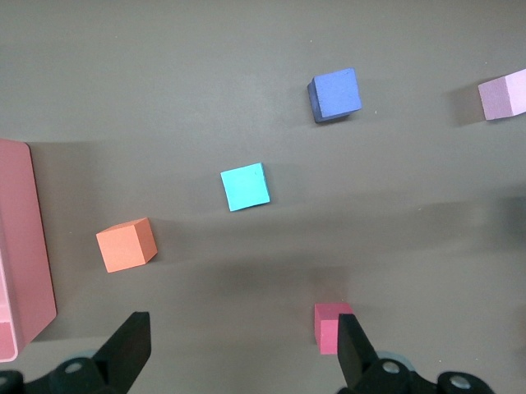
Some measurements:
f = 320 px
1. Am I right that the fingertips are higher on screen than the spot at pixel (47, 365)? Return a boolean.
True.
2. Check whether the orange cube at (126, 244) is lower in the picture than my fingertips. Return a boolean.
False.
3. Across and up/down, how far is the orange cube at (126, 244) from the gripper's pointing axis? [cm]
The sideways and vertical offset from the gripper's axis to the orange cube at (126, 244) is 19.6 centimeters to the left and 2.9 centimeters down.
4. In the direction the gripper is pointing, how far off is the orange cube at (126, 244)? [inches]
The approach depth from the fingertips to the orange cube at (126, 244) is about 12.0 inches.
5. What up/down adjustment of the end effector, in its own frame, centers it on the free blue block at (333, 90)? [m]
The TCP, moving up or down in the end effector's frame to center on the free blue block at (333, 90), needs to go 0.193 meters up.
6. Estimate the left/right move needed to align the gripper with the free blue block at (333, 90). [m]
For the fingers to line up with the free blue block at (333, 90), the hand should shift 0.106 meters to the right.
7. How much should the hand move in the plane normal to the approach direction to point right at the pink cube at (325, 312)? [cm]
Aligning the claw with the pink cube at (325, 312) in the tool frame takes 11.0 centimeters to the right and 15.5 centimeters down.
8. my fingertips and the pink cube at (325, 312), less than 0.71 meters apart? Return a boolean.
True
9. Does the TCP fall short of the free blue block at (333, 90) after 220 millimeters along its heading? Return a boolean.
True
